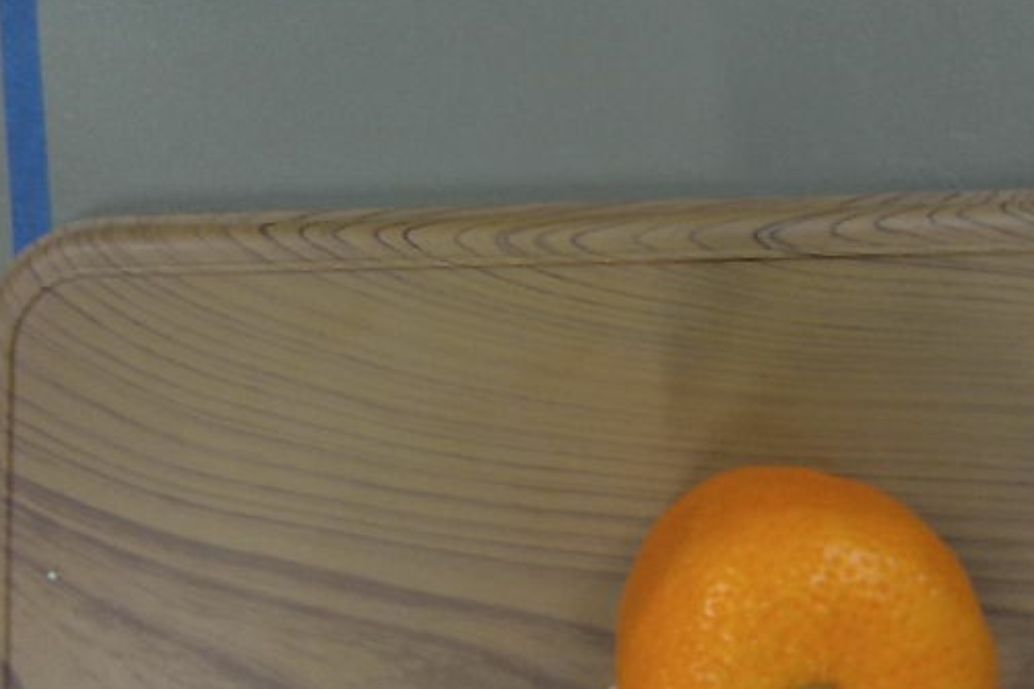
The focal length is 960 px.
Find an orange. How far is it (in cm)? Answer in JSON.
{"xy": [791, 593], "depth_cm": 16.8}
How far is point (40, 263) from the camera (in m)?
0.229
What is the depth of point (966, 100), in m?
0.233
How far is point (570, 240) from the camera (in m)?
0.223
